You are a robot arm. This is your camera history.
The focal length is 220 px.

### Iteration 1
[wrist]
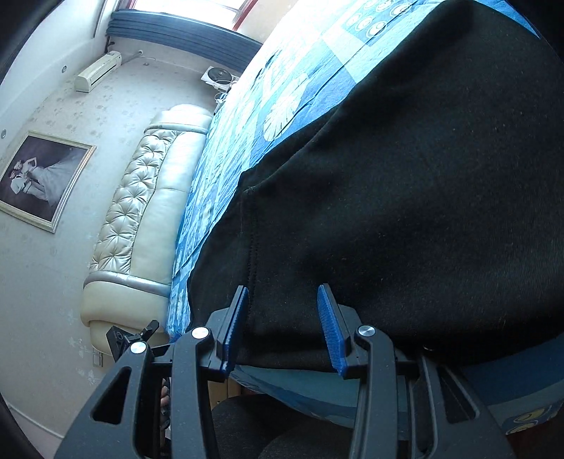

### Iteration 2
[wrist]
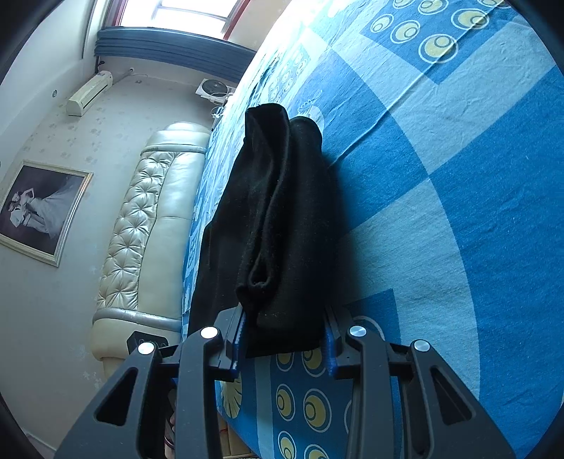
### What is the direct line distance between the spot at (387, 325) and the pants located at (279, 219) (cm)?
7.8 centimeters.

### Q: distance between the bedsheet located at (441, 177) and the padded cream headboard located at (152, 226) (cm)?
135.9 centimeters.

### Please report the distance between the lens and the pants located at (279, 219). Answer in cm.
10.5 centimeters.

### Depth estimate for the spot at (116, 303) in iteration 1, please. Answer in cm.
81.0 centimeters.

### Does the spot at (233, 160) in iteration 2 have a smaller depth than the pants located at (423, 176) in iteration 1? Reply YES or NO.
NO.

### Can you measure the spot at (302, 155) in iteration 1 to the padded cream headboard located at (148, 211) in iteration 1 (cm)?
126.1 centimeters.

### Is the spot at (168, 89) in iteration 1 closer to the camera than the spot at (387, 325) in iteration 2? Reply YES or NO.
NO.

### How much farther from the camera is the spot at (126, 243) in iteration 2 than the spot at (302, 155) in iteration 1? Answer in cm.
88.5 centimeters.

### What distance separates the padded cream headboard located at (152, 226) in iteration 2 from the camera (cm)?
112.4 centimeters.

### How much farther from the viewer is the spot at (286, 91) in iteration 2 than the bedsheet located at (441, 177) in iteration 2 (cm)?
21.8 centimeters.

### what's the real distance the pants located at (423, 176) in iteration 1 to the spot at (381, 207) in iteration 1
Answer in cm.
2.4 centimeters.

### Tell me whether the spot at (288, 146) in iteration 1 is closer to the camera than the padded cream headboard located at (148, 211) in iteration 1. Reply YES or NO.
YES.

